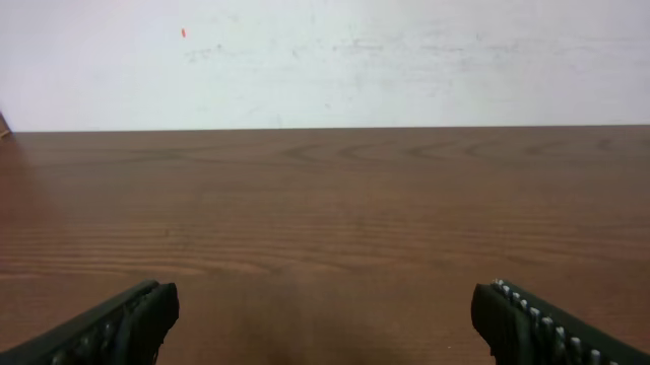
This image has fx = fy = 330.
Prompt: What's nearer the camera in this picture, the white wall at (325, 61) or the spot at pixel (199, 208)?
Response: The spot at pixel (199, 208)

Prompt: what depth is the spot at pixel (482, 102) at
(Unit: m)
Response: About 0.601m

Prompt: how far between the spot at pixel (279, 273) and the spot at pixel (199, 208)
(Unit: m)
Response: About 0.151m

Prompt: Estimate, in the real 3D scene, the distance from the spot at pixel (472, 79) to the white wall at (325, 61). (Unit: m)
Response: About 0.261m

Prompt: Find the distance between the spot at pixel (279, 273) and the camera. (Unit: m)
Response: About 0.318m

